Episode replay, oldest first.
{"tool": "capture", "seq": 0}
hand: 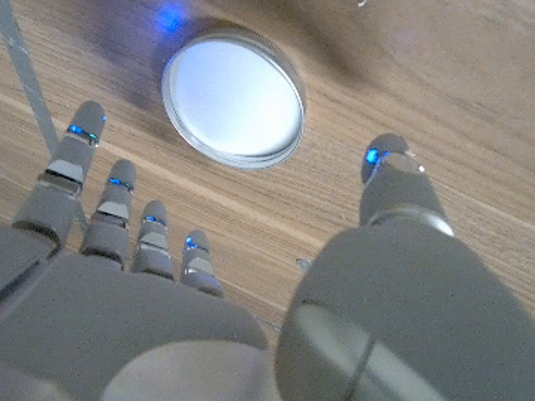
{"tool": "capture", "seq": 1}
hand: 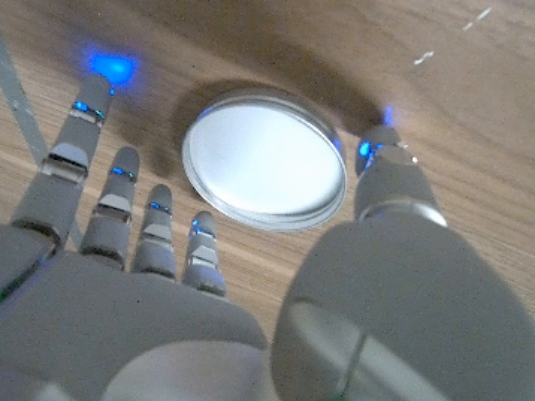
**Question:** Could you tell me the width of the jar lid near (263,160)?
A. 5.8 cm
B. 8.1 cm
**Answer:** B. 8.1 cm

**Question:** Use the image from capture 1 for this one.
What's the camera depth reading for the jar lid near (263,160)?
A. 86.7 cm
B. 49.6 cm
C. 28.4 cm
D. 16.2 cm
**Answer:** D. 16.2 cm

